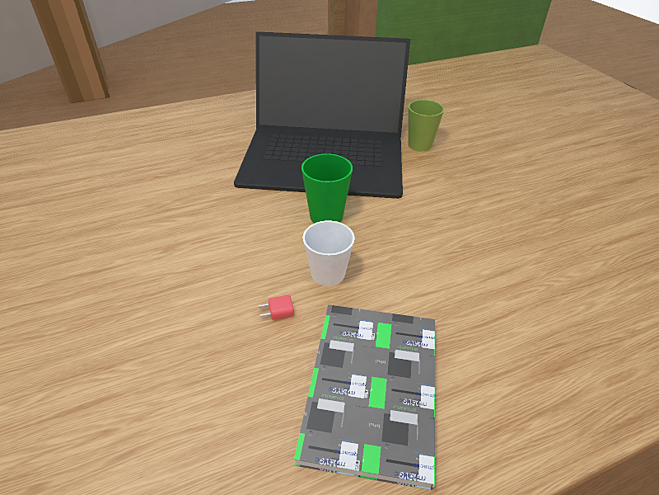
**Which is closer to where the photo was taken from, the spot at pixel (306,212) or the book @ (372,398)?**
the book @ (372,398)

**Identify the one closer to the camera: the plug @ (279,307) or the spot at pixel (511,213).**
the plug @ (279,307)

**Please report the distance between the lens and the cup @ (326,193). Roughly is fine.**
~32 inches

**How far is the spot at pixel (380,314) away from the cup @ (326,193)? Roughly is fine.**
~10 inches

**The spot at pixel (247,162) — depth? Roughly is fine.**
~40 inches

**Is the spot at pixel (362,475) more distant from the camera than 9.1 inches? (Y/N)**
Y

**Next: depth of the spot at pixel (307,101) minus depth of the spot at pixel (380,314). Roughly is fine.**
~16 inches

